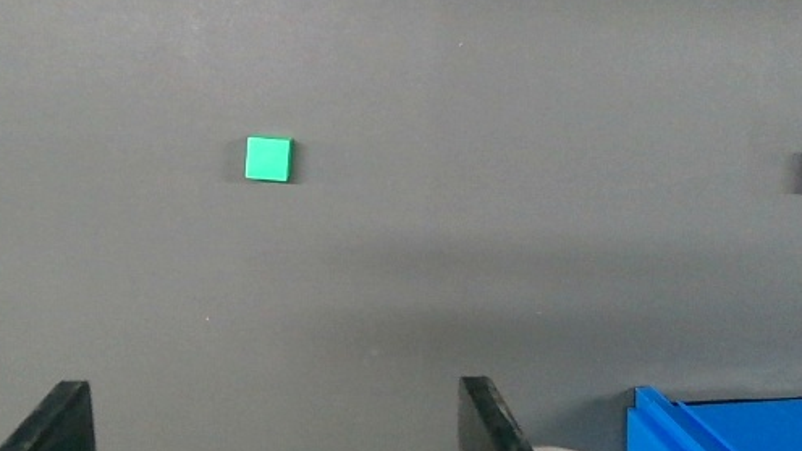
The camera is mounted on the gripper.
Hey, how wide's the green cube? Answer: 3.7 cm
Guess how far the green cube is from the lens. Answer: 53.6 cm
